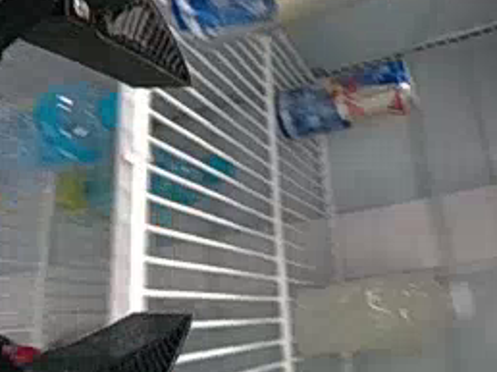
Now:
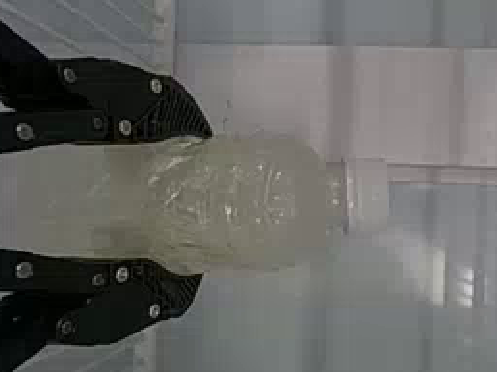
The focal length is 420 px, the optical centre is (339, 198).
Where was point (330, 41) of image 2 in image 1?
[425, 195]
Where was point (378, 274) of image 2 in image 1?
[489, 334]
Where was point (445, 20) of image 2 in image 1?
[492, 168]
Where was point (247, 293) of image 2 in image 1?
[407, 361]
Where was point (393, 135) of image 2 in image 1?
[477, 244]
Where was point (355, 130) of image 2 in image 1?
[452, 245]
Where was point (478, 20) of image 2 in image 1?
out of view
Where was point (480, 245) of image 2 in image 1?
out of view
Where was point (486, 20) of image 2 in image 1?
out of view
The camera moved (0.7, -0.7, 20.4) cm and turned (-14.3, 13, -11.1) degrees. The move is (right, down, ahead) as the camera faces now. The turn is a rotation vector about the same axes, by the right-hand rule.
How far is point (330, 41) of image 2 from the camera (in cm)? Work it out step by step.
Match in image 1: (425, 195)
Lens distortion: small
Corrected for the turn = (425, 195) rotated by (14.3, -13, 11.1) degrees = (339, 97)
Shift in y = 97 - 41 = 56 px
Pixels from centre = 97 - 198 = -101 px
Depth = (focal length * move down - pixels from centre * move ahead) / shift = (420 * (-0.7) - (-101) * 20.4) / 56 = (-294 - (-2060.4)) / 56 = 1766.4 / 56 = 31.5 cm
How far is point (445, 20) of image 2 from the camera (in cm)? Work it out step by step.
Match in image 1: (492, 168)
Lens distortion: small
Corrected for the turn = (492, 168) rotated by (14.3, -13, 11.1) degrees = (408, 85)
Shift in y = 85 - 20 = 65 px
Pixels from centre = 85 - 198 = -113 px
Depth = (focal length * move down - pixels from centre * move ahead) / shift = (420 * (-0.7) - (-113) * 20.4) / 65 = (-294 - (-2305.2)) / 65 = 2011.2 / 65 = 30.9 cm
